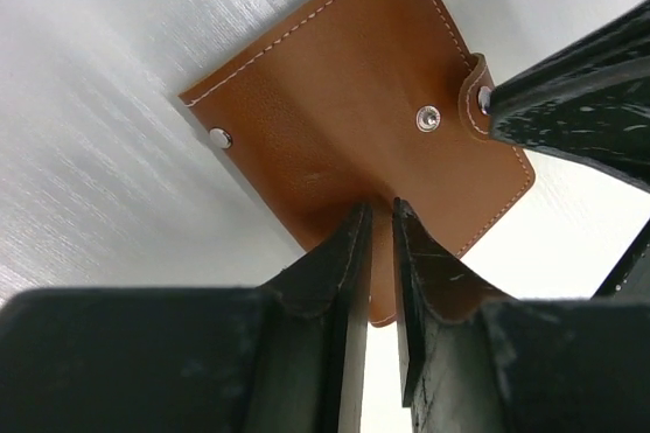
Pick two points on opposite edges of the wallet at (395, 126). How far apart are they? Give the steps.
True size ~ 8.4 cm
Endpoints: (277, 215), (484, 60)
Size in the image = sqrt((484 - 277)**2 + (215 - 60)**2) = 259 px
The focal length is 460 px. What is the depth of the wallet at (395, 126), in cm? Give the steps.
Distance from the camera = focal length * true size / size in the image = 460 * 8.4 / 259 = 14.9 cm
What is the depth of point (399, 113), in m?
0.15
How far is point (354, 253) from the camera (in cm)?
9.8
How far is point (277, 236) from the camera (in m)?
0.15
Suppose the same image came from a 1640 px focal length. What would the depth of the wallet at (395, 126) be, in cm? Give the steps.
Distance from the camera = focal length * true size / size in the image = 1640 * 8.4 / 259 = 53.2 cm
